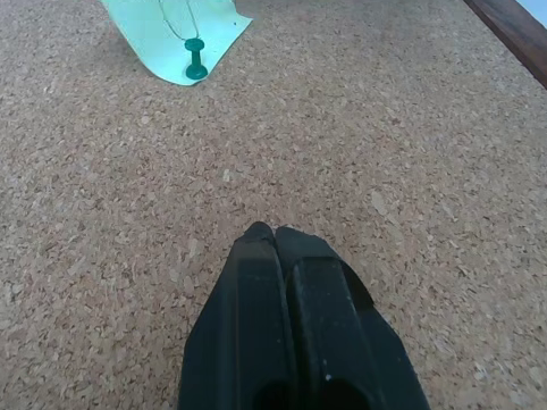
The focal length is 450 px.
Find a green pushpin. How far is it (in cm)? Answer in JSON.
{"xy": [196, 70], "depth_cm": 15.8}
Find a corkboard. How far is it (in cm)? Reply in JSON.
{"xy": [66, 195], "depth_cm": 12.3}
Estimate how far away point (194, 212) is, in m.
0.118
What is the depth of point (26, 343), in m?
0.096
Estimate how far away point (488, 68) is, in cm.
15.8
